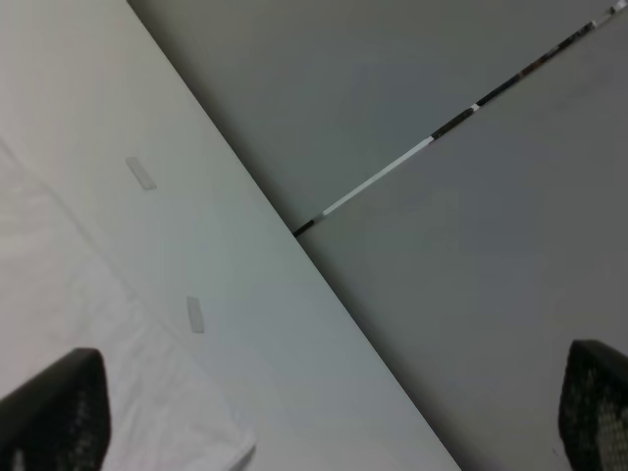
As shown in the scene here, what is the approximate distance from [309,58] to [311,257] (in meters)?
0.218

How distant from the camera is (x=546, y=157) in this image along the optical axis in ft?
1.721

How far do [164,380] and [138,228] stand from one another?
0.124m

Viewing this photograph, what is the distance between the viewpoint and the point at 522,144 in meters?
0.531

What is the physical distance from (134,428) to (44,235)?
14.6cm

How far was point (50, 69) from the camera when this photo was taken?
1.611ft

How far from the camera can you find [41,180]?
43.6cm

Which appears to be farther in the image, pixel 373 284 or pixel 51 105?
pixel 373 284

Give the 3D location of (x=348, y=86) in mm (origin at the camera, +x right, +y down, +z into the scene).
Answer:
(33, -149, 597)

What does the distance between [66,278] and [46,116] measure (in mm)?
137

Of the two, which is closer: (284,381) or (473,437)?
(284,381)

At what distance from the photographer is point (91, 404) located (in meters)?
0.121

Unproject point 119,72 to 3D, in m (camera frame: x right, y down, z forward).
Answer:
(-0.178, -0.148, 0.545)

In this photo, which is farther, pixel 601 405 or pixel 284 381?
pixel 284 381

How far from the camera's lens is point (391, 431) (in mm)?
582

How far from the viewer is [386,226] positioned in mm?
622

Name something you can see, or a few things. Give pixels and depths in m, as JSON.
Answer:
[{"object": "shirt", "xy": [88, 324], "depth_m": 0.411}]

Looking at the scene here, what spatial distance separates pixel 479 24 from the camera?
521 millimetres
